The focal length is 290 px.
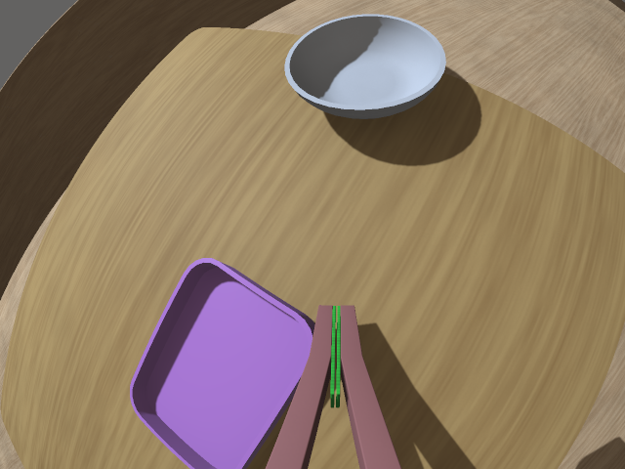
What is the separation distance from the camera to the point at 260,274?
0.477 ft

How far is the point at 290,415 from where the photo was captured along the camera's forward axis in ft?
0.255

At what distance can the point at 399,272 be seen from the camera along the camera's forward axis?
0.425 feet

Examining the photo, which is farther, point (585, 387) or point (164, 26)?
point (164, 26)

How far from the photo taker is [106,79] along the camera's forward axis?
36.8cm

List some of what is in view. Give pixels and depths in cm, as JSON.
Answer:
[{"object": "tray", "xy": [220, 366], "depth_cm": 13.2}, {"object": "bowl", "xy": [365, 65], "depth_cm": 16.9}]

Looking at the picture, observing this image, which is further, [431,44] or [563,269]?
[431,44]

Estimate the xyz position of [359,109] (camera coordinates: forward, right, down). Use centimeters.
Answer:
(12.8, 2.2, -5.9)

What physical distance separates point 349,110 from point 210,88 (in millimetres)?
135

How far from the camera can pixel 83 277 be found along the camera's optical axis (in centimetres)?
17.9

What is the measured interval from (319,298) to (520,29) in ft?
0.884

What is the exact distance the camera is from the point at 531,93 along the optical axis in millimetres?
141

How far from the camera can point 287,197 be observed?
155mm

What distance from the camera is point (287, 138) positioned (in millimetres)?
168

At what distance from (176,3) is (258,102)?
0.383m

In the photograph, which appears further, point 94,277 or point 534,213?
point 94,277

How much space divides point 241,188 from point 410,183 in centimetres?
9.4

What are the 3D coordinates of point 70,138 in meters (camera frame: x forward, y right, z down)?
(0.392, -0.451, -0.176)
